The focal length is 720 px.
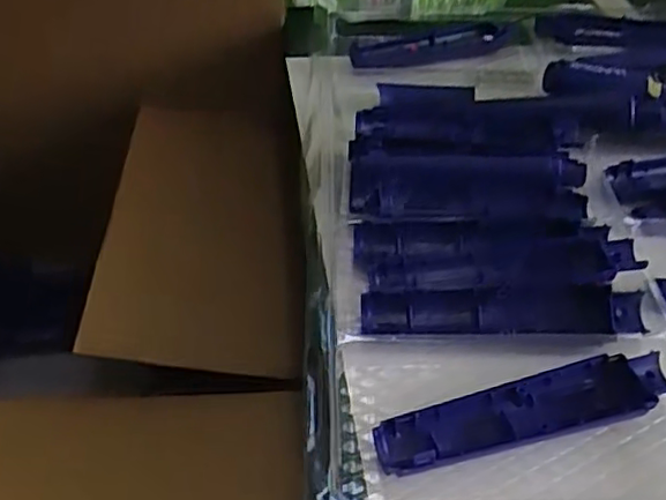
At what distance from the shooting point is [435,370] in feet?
1.40

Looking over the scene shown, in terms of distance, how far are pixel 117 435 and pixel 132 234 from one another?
17.98 inches

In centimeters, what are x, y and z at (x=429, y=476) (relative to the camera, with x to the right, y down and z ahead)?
(5.0, 11.7, 37.5)

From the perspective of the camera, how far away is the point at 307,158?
1.858 feet

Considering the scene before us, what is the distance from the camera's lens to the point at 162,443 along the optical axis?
56.9cm

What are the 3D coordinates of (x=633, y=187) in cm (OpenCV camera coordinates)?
(22.9, -4.8, 55.1)

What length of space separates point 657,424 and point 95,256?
0.81 meters

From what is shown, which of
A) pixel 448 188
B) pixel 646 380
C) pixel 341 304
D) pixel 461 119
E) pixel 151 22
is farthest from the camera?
pixel 151 22

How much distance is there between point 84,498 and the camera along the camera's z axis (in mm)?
572

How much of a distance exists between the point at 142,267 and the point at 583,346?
702 mm

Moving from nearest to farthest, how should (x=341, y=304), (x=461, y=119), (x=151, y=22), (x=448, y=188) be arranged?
(x=341, y=304) < (x=448, y=188) < (x=461, y=119) < (x=151, y=22)

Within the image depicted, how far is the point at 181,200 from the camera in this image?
0.92m

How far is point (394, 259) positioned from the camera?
1.588ft

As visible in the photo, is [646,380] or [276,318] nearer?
[646,380]

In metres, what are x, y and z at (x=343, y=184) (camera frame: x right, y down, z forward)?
(0.008, -0.049, 0.538)

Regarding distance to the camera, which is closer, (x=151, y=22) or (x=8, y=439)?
(x=8, y=439)

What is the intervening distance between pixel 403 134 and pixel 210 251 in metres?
0.46

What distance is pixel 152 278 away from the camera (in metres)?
1.00

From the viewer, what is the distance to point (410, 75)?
0.69m

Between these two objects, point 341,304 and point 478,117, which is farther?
point 478,117

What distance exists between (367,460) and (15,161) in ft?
2.63

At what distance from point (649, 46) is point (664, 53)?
22 mm

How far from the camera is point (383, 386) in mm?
419
